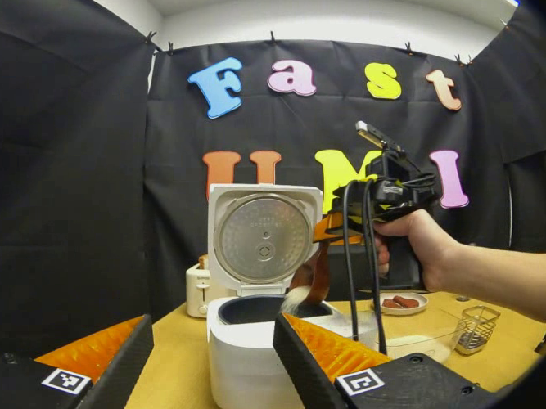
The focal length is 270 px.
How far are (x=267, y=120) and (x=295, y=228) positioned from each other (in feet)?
2.252

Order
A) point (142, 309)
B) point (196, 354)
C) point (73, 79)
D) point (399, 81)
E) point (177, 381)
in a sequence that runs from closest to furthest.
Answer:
point (177, 381) < point (196, 354) < point (73, 79) < point (142, 309) < point (399, 81)

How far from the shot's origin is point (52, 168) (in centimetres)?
57.9

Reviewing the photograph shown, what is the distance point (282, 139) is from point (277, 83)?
0.301m

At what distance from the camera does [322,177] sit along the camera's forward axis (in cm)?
101.4

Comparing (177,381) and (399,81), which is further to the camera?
(399,81)

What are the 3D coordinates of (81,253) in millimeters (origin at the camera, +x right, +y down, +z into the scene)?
(-615, 190, 672)

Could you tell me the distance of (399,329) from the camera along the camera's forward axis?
0.555 meters

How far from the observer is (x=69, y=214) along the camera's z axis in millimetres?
639

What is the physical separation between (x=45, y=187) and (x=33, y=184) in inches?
1.78

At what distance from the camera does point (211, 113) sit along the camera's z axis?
1.035m

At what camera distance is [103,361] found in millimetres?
74

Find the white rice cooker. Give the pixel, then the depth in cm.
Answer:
(249, 356), 21.9 cm

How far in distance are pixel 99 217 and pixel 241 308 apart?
628 mm

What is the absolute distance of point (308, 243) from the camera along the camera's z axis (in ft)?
1.750

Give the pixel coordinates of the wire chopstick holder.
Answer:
(475, 329)

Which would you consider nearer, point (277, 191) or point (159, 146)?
point (277, 191)

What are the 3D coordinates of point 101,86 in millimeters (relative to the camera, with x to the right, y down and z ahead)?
(-611, -512, 725)

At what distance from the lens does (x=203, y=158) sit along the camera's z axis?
101.4 centimetres
